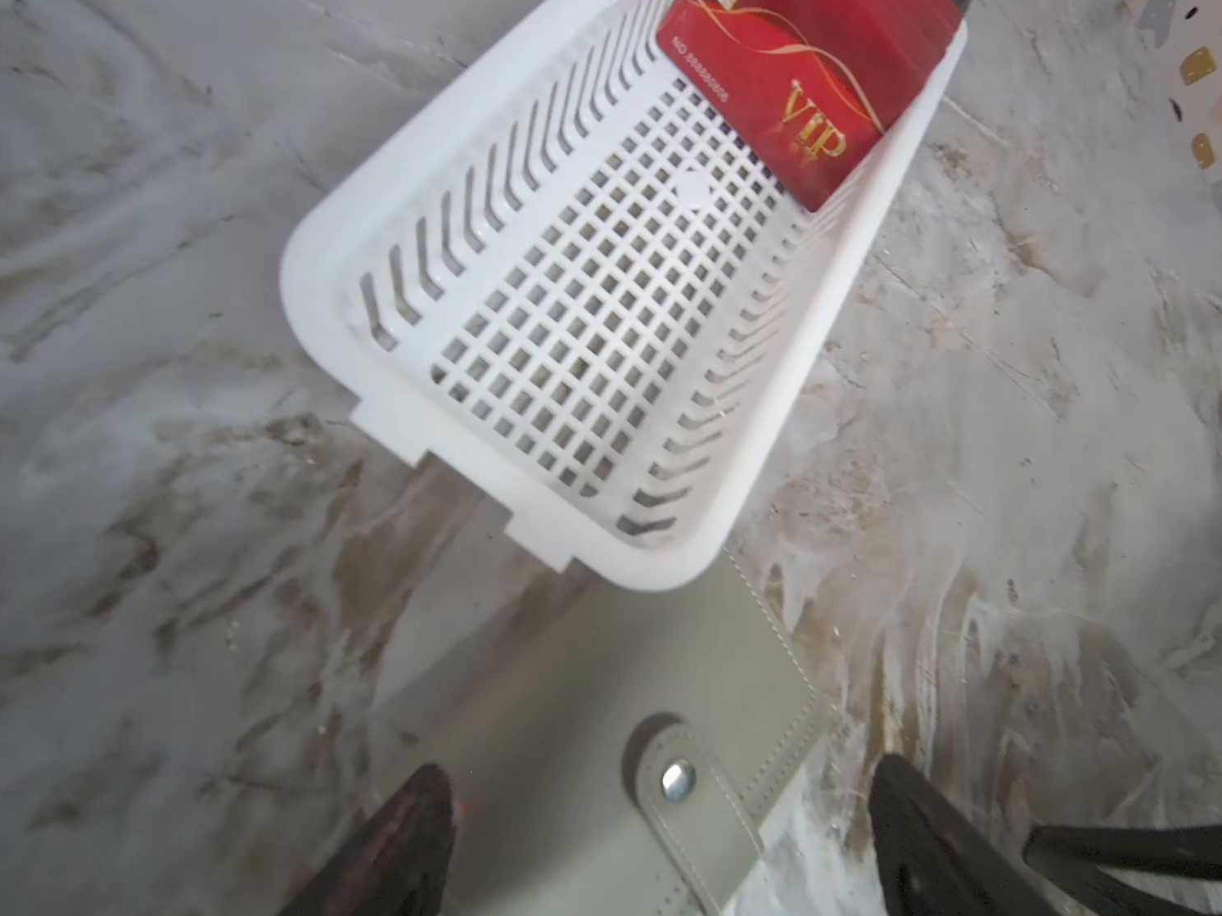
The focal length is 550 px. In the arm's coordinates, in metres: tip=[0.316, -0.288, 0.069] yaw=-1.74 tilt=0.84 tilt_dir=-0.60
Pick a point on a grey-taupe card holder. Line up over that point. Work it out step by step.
Grey-taupe card holder: at (623, 748)
Going straight down, the gripper lands at: (572, 740)
Error right in the image ≈ 0.012 m
Error up in the image ≈ -0.002 m
Image right, in the arm's axes = (cos(yaw), sin(yaw)) = (cos(-1.74), sin(-1.74)) = (-0.168, -0.986)
Image up, in the arm's axes = (-sin(yaw), cos(yaw)) = (0.986, -0.168)
Move = error right × image right + error up × image up = 0.012 × (-0.168, -0.986) + (-0.002) × (0.986, -0.168) = (-0.004, -0.011) m
Goal = tip + move = (0.316, -0.288) + (-0.004, -0.011) = (0.312, -0.299) m
Distance to move = √((-0.004)² + (-0.011)²) = 0.012 m
Lined up before moving (within 0.02 m)? 0.012 < 0.02, so yes
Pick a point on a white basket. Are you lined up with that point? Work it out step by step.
White basket: at (568, 322)
Going straight down, the gripper lands at: (572, 740)
Error right in the image ≈ -0.007 m
Error up in the image ≈ 0.108 m
Image right, in the arm's axes = (cos(yaw), sin(yaw)) = (cos(-1.74), sin(-1.74)) = (-0.168, -0.986)
Image up, in the arm's axes = (-sin(yaw), cos(yaw)) = (0.986, -0.168)
Move = error right × image right + error up × image up = -0.007 × (-0.168, -0.986) + 0.108 × (0.986, -0.168) = (0.108, -0.011) m
Goal = tip + move = (0.316, -0.288) + (0.108, -0.011) = (0.424, -0.299) m
Distance to move = √(0.108² + (-0.011)²) = 0.109 m
Lined up (within 0.02 m)? 0.109 ≥ 0.02, so no
